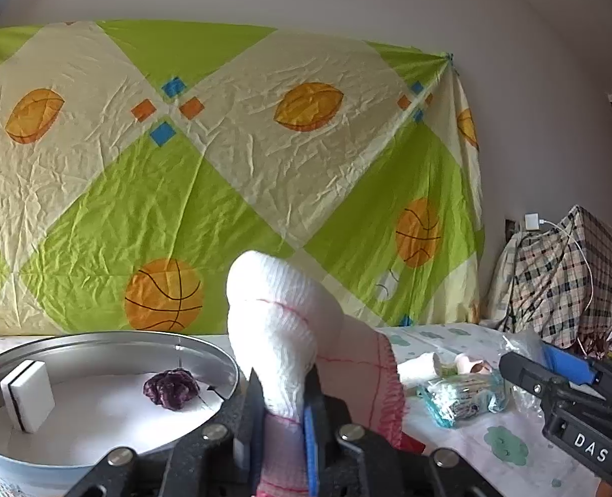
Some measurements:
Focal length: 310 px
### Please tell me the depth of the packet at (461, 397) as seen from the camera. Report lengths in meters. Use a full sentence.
The depth of the packet at (461, 397) is 0.25 m.

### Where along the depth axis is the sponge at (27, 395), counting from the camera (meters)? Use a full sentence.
The sponge at (27, 395) sits 0.16 m from the camera.

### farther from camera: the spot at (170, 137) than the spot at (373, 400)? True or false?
True

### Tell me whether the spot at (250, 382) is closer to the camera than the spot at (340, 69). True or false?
True

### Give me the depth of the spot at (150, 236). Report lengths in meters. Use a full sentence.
In camera coordinates, the spot at (150, 236) has a depth of 0.48 m.

